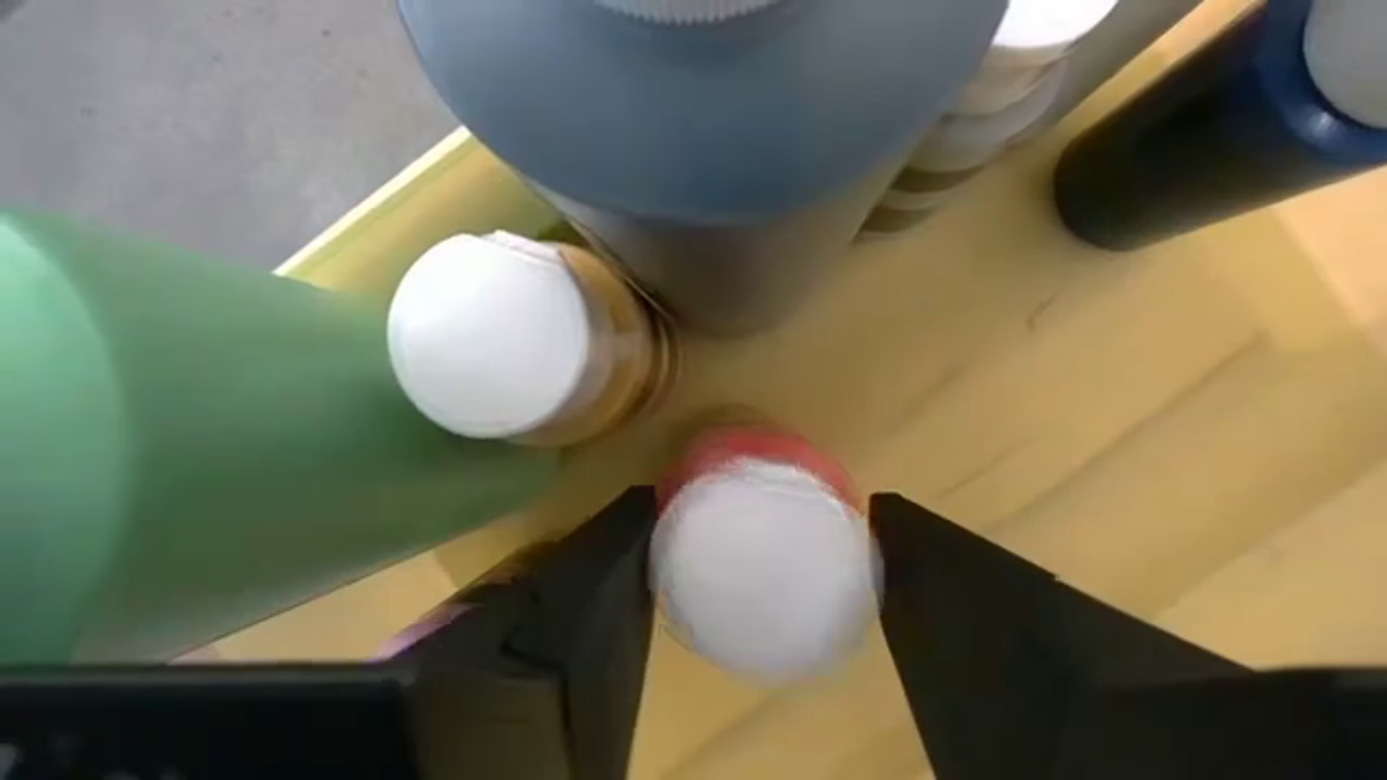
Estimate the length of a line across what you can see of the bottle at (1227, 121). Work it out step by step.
Real size ≈ 3.1 cm
Edges: (1201, 47), (1257, 207)
Apparent size = √((1257 - 1201)² + (207 - 47)²) = 170 px
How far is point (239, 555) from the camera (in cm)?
6.9
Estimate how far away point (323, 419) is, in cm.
7.9
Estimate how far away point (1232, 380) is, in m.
0.180
